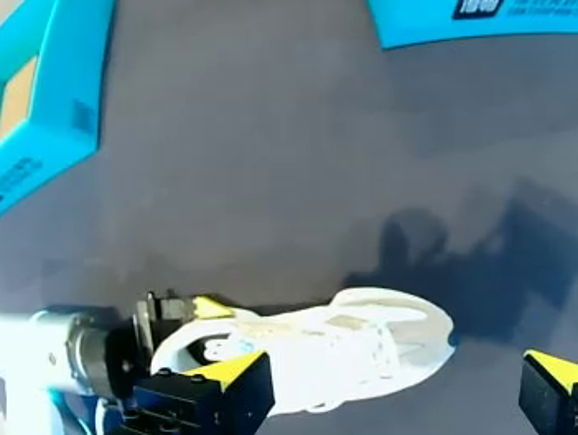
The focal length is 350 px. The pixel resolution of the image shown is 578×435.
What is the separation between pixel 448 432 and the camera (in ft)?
1.02

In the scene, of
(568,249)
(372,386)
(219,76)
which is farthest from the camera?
(219,76)

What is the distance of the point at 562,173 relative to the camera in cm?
30.5

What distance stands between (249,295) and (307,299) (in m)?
0.07

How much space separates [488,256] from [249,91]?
1.092 feet

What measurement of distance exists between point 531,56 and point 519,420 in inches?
18.24

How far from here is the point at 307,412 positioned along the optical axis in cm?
35.2

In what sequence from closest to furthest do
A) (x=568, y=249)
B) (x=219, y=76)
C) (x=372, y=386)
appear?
(x=372, y=386) → (x=568, y=249) → (x=219, y=76)

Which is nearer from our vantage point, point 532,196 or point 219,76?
point 532,196

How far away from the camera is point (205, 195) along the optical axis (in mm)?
398

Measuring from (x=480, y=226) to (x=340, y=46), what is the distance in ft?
0.87

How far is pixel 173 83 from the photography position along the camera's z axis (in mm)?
426

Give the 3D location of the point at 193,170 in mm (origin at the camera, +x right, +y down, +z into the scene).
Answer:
(-117, -55, 405)

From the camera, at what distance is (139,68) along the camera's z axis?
0.45 m

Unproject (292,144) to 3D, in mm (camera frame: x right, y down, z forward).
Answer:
(2, -80, 379)

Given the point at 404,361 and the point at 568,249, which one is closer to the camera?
the point at 404,361

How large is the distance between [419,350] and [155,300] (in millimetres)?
270

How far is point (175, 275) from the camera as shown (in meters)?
0.40

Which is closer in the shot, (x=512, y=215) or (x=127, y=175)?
(x=512, y=215)

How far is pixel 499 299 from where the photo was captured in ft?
1.03

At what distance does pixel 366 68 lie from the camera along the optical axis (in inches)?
14.49

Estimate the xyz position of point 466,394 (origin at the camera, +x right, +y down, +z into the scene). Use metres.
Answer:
(0.185, 0.201, 0.312)

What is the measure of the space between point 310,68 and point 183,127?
17.0 centimetres
